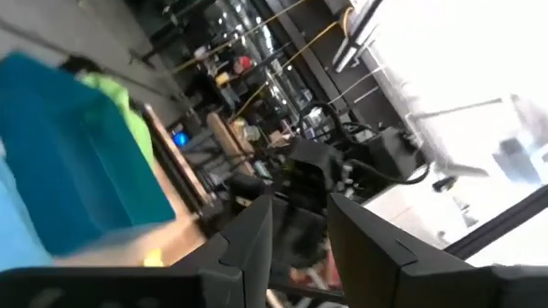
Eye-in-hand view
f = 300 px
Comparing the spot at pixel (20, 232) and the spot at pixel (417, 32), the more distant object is the spot at pixel (417, 32).
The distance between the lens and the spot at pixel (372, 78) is 15 ft.
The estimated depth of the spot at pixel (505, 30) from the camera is 8 ft.
